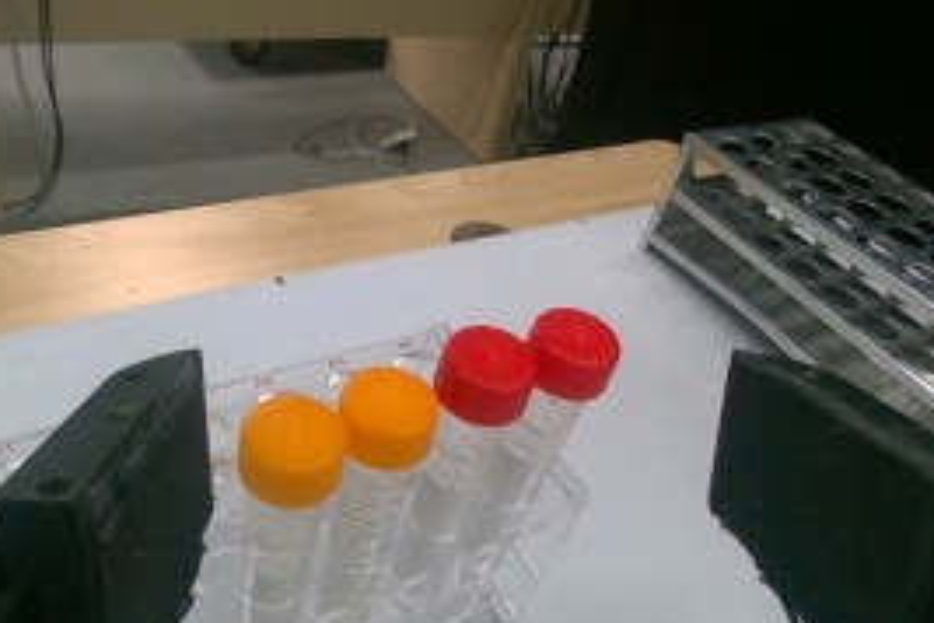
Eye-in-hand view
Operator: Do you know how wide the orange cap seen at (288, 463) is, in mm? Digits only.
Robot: 20
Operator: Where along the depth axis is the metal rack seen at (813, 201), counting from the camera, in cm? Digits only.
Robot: 36.5
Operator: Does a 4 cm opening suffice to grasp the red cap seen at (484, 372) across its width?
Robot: yes
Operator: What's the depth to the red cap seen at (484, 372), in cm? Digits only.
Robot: 15.8
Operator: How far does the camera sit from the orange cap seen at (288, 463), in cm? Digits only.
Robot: 14.1
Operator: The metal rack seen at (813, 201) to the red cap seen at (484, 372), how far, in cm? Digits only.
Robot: 29.2
